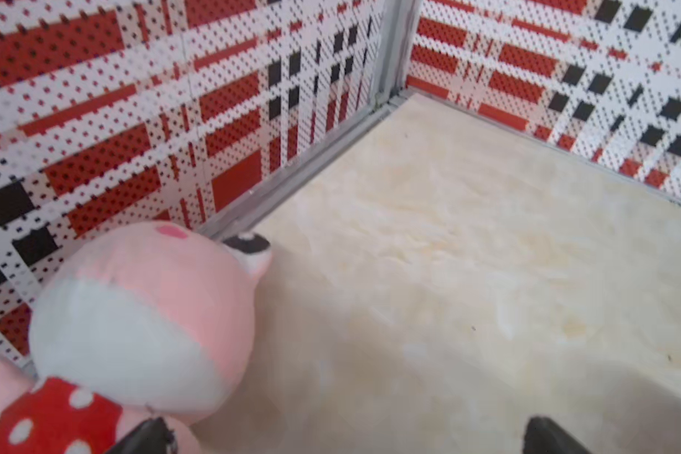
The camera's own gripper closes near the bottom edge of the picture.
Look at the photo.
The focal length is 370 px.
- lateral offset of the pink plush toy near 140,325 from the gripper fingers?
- Roughly 3.3 inches left for the pink plush toy near 140,325.
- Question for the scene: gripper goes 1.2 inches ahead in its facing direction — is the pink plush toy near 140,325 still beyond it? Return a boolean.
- True
